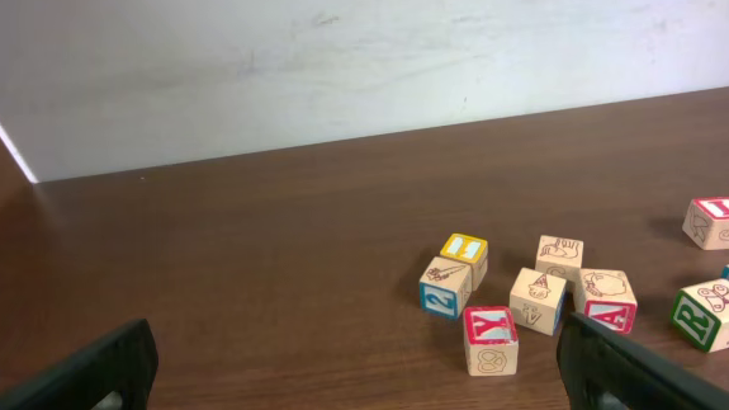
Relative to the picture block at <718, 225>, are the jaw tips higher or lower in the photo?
Lower.
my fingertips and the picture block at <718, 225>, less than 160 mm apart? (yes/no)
No.
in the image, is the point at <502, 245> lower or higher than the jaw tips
Higher.
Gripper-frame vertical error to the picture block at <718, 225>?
Down: 88 mm.
